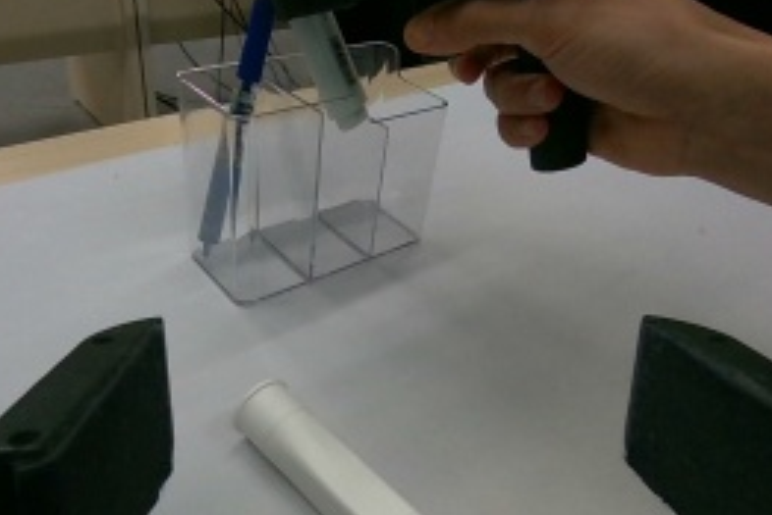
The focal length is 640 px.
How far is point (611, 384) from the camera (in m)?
0.30
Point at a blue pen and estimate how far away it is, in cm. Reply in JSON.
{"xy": [234, 119], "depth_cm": 26.2}
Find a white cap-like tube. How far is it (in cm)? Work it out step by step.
Pixel: (340, 484)
Edge pixels: (312, 504), (358, 458)
Size in pixels = sqrt((358 - 312)**2 + (504 - 458)**2) = 65 px
Actual size ~ 2.3 cm
Depth = focal length * actual size / size in pixels = 640 * 2.3 / 65 = 22.6 cm
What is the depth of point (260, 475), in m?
0.25
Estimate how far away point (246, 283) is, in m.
0.32
